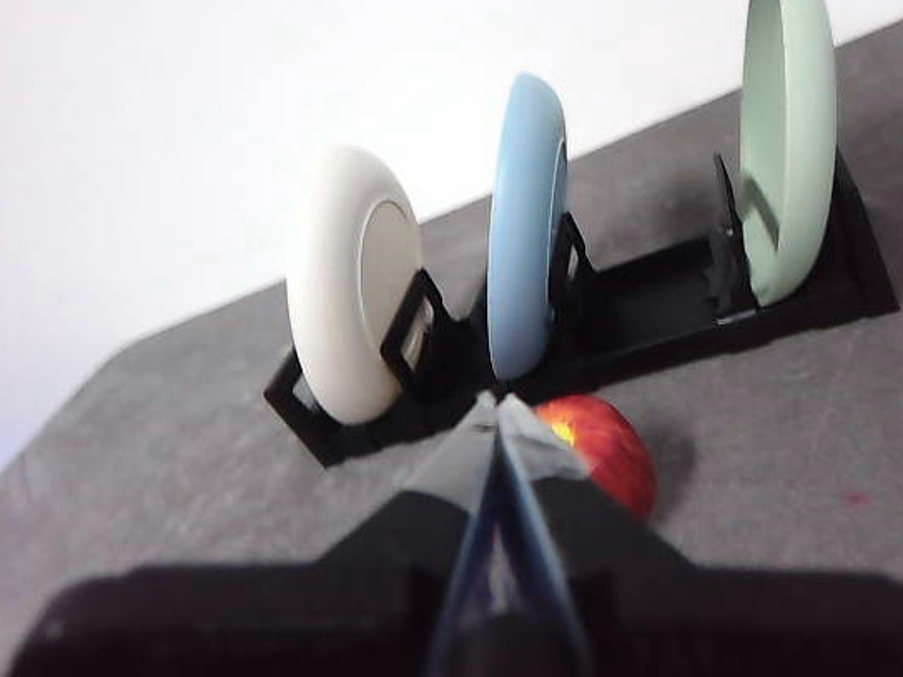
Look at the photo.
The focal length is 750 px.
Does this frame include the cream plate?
yes
